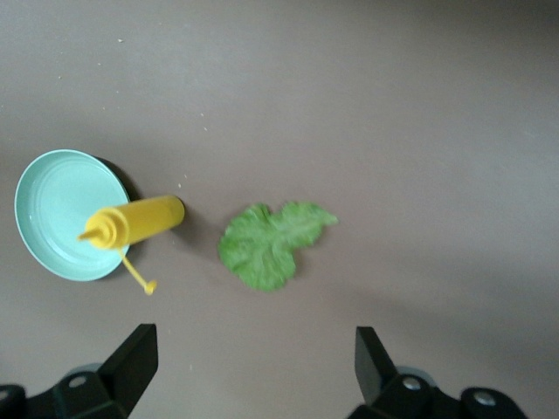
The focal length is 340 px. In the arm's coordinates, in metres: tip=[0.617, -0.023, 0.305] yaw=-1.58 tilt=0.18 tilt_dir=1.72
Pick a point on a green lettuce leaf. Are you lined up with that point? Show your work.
Green lettuce leaf: at (258, 242)
Where the gripper would land: (310, 223)
Gap right in the image ~ -0.071 m
Gap up in the image ~ -0.027 m
Image right, in the arm's axes = (cos(yaw), sin(yaw)) = (cos(-1.58), sin(-1.58)) = (-0.009, -1.000)
Image up, in the arm's axes = (-sin(yaw), cos(yaw)) = (1.000, -0.009)
Move = gap right * image right + gap up * image up = -0.071 * (-0.009, -1.000) + (-0.027) * (1.000, -0.009) = (-0.026, 0.071) m
Target = tip + move = (0.617, -0.023) + (-0.026, 0.071) = (0.591, 0.048) m
Distance to move = sqrt((-0.026)**2 + 0.071**2) = 0.076 m
Lined up (within 0.02 m)? 0.076 >= 0.02, so no
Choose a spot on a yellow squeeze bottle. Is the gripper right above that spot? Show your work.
Yellow squeeze bottle: at (115, 227)
Where the gripper would land: (310, 223)
Gap right in the image ~ -0.190 m
Gap up in the image ~ 0.018 m
Image right, in the arm's axes = (cos(yaw), sin(yaw)) = (cos(-1.58), sin(-1.58)) = (-0.009, -1.000)
Image up, in the arm's axes = (-sin(yaw), cos(yaw)) = (1.000, -0.009)
Move = gap right * image right + gap up * image up = -0.190 * (-0.009, -1.000) + 0.018 * (1.000, -0.009) = (0.020, 0.190) m
Target = tip + move = (0.617, -0.023) + (0.020, 0.190) = (0.637, 0.167) m
Distance to move = sqrt(0.020**2 + 0.190**2) = 0.191 m
Lined up (within 0.02 m)? 0.191 >= 0.02, so no
